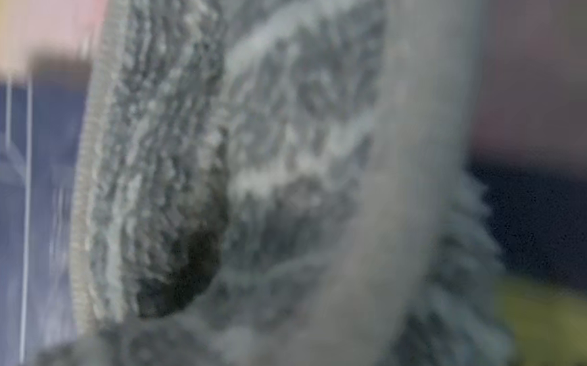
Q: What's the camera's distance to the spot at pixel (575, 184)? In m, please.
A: 0.08 meters
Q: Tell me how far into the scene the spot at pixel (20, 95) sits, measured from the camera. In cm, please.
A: 9 centimeters
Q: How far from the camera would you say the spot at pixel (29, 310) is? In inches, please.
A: 3 inches
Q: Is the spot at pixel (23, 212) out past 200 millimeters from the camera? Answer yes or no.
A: No
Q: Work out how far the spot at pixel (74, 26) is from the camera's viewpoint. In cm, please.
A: 9 centimeters
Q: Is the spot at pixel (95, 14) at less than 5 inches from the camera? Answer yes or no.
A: Yes
